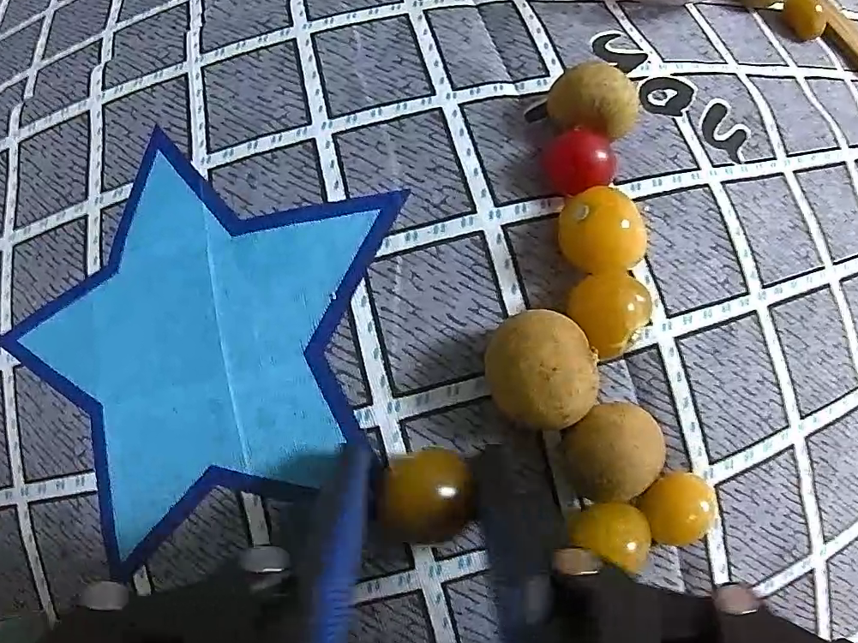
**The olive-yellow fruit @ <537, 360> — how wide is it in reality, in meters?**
0.025 m

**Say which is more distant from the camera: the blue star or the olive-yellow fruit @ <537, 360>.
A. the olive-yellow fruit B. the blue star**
B

